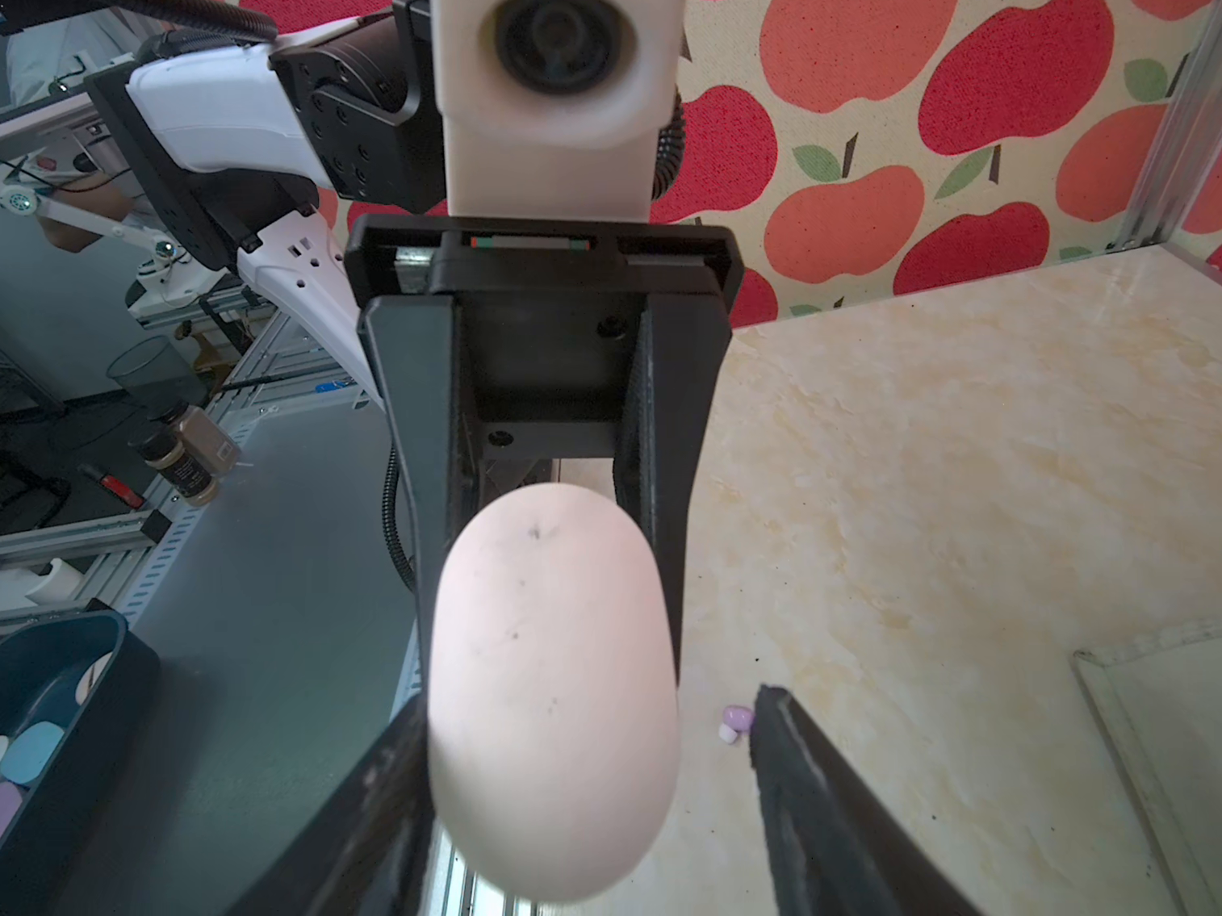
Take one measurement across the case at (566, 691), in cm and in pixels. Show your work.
Physical size: about 3.8 cm
Opposite edges: (427, 699), (676, 686)
Size in pixels = sqrt((676 - 427)^2 + (699 - 686)^2) = 249 px
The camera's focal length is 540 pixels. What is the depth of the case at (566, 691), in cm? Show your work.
Distance = focal length * physical size / size in pixels = 540 * 3.8 / 249 = 8.2 cm
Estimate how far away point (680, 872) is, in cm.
33.6
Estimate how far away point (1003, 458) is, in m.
0.48
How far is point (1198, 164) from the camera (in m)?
0.60
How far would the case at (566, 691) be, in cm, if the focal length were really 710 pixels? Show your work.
Distance = focal length * physical size / size in pixels = 710 * 3.8 / 249 = 10.8 cm
